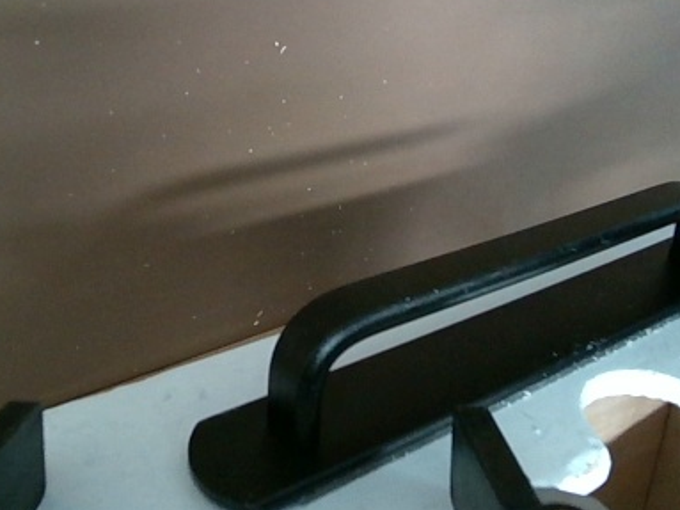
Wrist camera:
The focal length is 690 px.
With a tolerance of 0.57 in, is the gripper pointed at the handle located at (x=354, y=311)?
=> No
